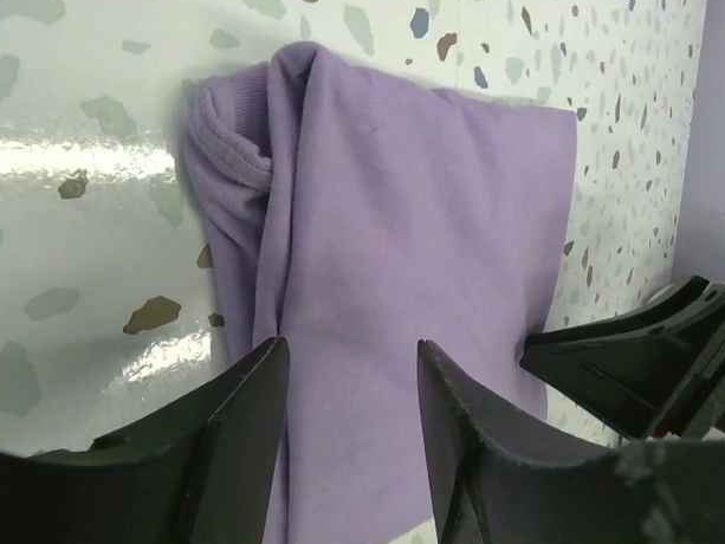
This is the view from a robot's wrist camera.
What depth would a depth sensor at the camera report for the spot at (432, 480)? 111 millimetres
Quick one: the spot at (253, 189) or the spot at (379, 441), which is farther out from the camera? the spot at (379, 441)
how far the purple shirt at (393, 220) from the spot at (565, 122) 162 millimetres
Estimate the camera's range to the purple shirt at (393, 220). 194 millimetres
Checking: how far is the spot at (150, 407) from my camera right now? 162 millimetres
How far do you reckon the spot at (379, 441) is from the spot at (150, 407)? 100 millimetres
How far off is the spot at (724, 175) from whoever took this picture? 589 millimetres
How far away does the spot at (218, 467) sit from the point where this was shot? 80 millimetres
